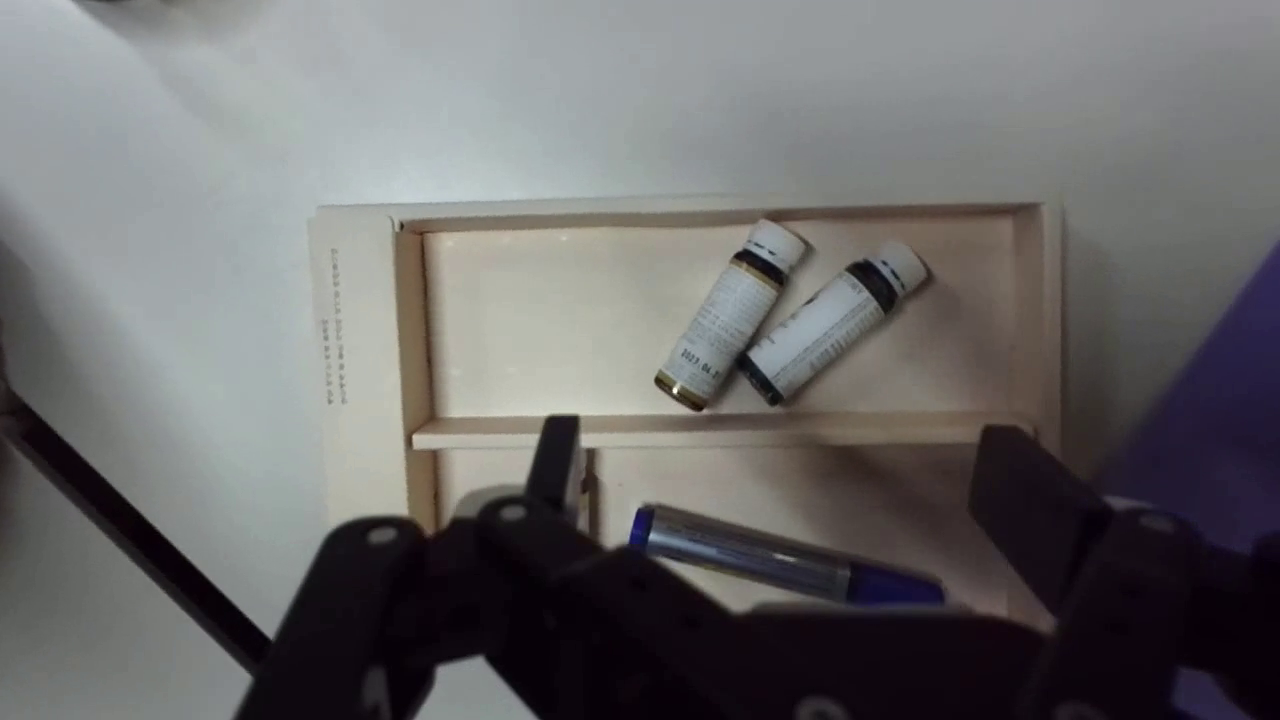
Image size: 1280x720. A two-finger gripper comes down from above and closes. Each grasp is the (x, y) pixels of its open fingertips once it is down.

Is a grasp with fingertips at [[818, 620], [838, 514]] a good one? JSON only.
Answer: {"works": true}

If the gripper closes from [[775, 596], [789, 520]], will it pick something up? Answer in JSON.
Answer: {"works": true}

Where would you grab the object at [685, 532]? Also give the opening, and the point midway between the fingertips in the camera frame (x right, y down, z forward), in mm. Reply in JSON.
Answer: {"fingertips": [[774, 603], [798, 514]], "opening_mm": 39, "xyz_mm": [60, 81, 304]}

